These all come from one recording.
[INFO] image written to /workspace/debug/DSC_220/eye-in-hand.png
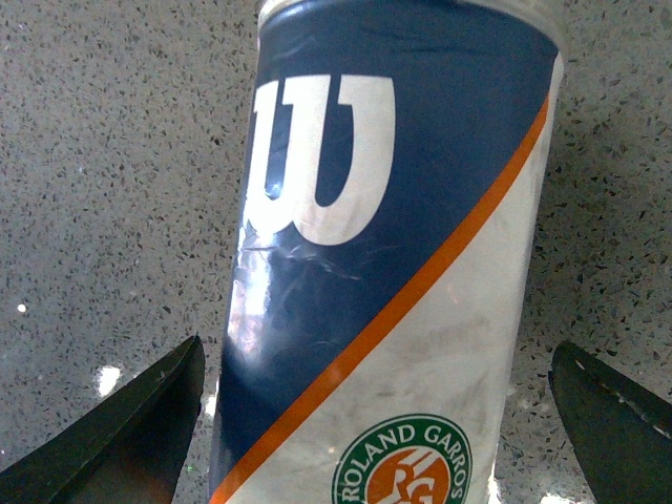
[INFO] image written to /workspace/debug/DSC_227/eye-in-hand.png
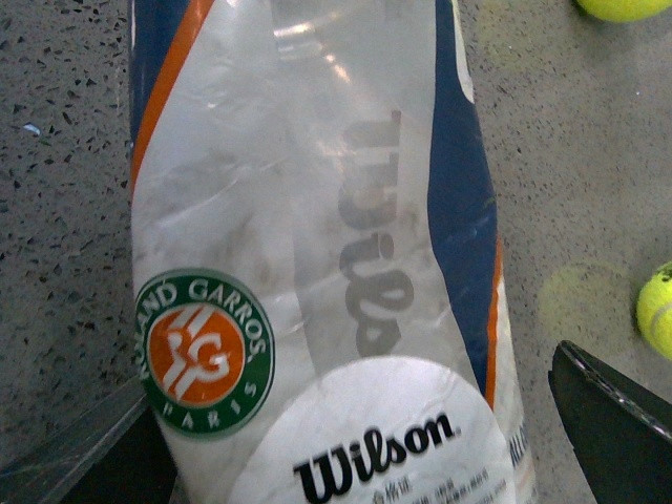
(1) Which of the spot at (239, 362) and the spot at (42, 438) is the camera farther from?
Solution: the spot at (42, 438)
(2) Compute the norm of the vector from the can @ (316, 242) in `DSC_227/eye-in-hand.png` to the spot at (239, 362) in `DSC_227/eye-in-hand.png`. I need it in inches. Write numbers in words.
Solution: one inch
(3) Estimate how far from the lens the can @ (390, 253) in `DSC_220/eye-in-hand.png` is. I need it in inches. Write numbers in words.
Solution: three inches
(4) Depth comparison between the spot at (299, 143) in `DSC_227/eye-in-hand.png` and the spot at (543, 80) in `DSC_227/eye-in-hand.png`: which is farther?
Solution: the spot at (543, 80) in `DSC_227/eye-in-hand.png`
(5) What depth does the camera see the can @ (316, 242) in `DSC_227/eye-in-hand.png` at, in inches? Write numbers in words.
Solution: three inches
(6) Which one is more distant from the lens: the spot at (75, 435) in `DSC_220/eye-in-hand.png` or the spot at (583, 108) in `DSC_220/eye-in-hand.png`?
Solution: the spot at (583, 108) in `DSC_220/eye-in-hand.png`
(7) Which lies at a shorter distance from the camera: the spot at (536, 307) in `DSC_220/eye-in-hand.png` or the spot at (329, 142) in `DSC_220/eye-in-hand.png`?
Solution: the spot at (329, 142) in `DSC_220/eye-in-hand.png`
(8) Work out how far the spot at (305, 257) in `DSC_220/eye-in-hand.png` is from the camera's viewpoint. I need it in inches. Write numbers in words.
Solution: three inches
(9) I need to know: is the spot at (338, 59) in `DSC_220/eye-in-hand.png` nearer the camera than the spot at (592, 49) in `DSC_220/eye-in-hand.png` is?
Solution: yep
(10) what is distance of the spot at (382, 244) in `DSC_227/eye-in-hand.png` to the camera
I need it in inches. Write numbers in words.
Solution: three inches
